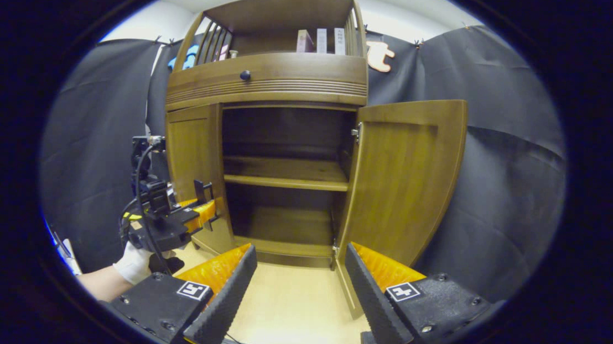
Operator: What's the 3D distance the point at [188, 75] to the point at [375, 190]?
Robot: about 22.8 inches
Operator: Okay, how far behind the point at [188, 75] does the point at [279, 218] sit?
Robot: about 15.2 inches
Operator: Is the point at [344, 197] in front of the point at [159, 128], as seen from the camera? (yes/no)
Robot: yes
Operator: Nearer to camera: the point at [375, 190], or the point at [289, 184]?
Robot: the point at [375, 190]
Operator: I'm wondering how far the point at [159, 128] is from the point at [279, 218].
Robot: about 36.0 inches
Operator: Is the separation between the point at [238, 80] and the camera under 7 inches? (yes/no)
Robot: no
